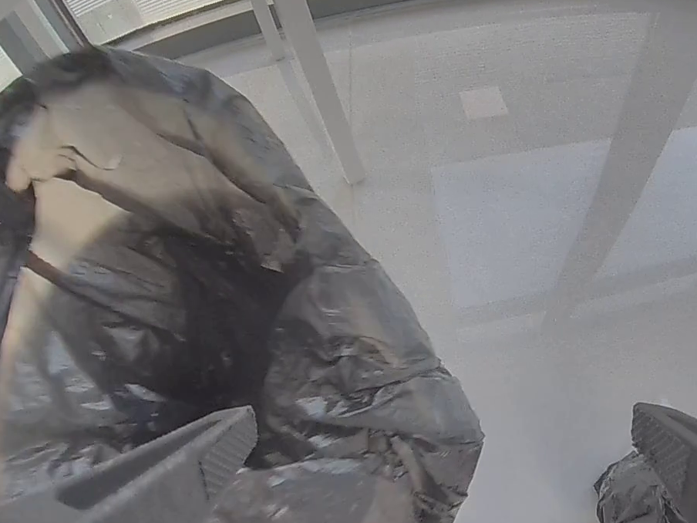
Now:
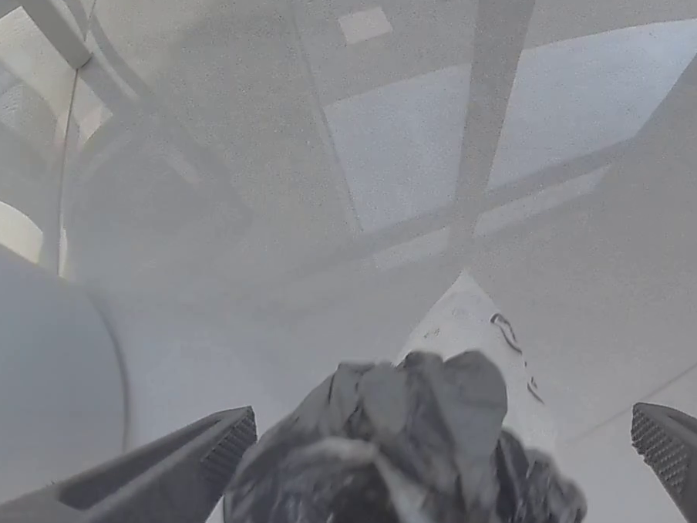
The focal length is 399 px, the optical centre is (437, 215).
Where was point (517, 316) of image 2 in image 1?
hidden
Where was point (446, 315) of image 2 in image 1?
hidden
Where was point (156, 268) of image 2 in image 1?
[459, 369]
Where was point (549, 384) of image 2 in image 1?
hidden
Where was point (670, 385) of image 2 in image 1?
out of view
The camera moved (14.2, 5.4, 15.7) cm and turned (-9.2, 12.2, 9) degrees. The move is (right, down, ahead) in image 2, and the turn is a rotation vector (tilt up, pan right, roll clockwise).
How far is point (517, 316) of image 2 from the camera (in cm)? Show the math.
In image 1: hidden, so can't triangulate
Depth by eye ~ 22.0 cm
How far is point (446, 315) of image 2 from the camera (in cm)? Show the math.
In image 1: hidden, so can't triangulate
Depth by eye ~ 21.9 cm
